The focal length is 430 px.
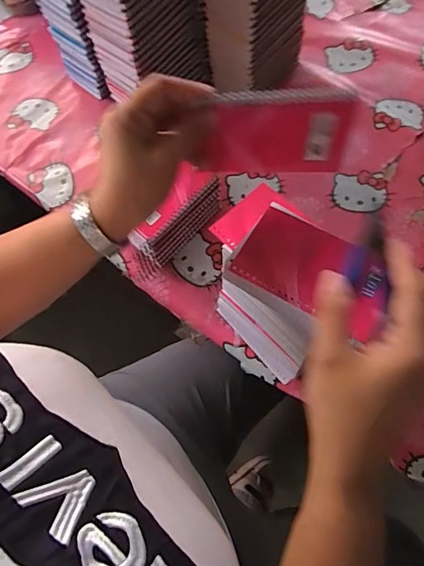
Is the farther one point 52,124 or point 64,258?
point 52,124

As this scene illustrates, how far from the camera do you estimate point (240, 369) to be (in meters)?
0.59

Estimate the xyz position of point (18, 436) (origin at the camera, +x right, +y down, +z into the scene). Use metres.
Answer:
(-0.106, 0.084, 0.237)

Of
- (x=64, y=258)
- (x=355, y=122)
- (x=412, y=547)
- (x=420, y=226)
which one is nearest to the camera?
(x=64, y=258)

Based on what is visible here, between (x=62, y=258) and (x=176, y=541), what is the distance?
0.23 m

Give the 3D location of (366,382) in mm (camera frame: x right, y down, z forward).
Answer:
(92, 59, 256)

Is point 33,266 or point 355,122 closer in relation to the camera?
point 33,266

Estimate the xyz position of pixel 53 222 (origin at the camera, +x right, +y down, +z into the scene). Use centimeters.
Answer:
(-13.1, -5.1, 35.7)

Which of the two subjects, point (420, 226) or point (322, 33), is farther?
point (322, 33)

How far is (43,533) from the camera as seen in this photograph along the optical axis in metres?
0.21

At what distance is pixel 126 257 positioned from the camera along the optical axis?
0.61 metres

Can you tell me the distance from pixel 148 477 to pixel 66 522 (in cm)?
6.1

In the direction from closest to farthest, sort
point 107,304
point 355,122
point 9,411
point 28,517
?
point 28,517 < point 9,411 < point 355,122 < point 107,304

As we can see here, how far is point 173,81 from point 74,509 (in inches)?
11.16

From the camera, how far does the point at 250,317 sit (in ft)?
1.69

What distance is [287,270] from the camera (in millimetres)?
384

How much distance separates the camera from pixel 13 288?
35.7 centimetres

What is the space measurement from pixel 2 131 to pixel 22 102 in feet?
0.21

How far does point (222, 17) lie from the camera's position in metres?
0.59

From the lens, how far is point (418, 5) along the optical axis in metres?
0.78

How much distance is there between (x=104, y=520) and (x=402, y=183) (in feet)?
1.98

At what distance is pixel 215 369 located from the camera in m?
0.57

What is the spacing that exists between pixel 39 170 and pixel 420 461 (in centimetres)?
66.2
